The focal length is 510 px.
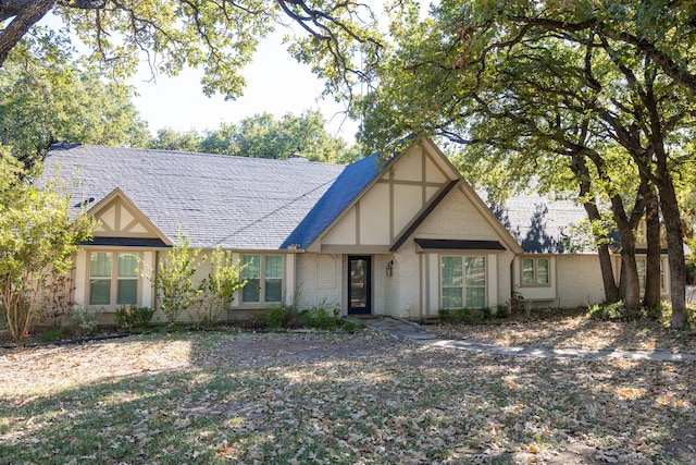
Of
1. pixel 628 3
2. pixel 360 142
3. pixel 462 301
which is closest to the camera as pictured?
pixel 628 3

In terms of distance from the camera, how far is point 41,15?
7.91m

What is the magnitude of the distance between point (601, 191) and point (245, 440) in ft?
54.1

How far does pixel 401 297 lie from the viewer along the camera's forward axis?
1706 cm

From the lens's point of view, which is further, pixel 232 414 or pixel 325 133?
pixel 325 133

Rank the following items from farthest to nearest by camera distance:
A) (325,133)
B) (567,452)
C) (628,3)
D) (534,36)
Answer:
(325,133)
(534,36)
(628,3)
(567,452)

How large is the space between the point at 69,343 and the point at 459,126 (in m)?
13.0

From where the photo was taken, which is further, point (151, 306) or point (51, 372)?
point (151, 306)

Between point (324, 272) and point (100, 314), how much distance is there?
23.3 ft

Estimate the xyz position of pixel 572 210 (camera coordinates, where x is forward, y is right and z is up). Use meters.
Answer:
(24.31, 10.64, 1.03)

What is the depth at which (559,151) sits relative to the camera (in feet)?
54.3

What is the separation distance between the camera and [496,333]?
1502 cm

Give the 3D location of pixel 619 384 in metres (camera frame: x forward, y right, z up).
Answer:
(8.77, 4.64, -2.60)

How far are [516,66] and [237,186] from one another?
11.0 meters

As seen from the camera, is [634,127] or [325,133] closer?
[634,127]

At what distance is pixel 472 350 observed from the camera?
1230cm

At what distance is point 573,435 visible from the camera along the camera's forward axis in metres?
6.17

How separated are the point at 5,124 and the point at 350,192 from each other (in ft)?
59.4

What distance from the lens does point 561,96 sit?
48.3 feet

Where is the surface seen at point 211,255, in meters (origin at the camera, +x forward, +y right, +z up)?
(16.61, -4.42, -0.74)

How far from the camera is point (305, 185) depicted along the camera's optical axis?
20938 millimetres

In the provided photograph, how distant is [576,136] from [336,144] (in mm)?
32432

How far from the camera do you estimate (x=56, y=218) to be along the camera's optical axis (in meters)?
12.9
